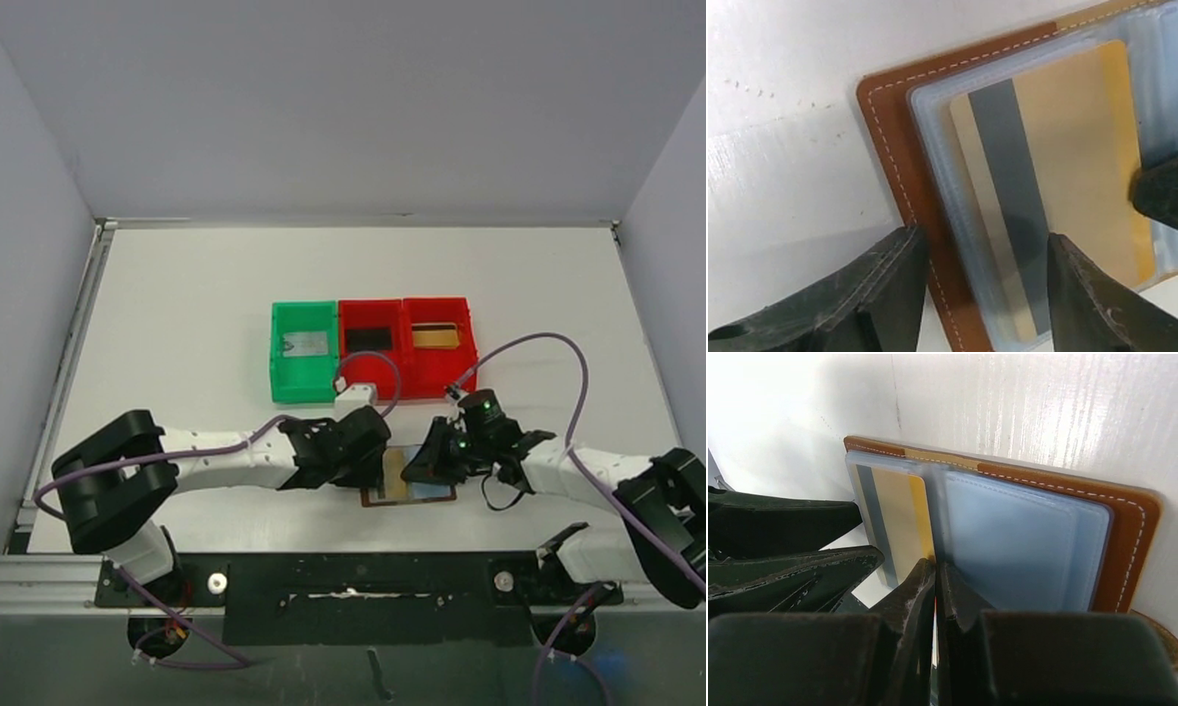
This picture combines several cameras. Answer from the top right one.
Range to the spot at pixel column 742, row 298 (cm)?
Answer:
It's roughly 15.4 cm from the lens.
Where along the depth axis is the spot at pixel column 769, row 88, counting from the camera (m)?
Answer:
0.135 m, roughly.
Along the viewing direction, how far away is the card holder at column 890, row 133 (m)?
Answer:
Roughly 0.141 m.
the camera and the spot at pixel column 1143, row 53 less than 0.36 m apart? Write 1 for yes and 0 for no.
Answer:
1
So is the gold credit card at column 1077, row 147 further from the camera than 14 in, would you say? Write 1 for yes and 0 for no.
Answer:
0
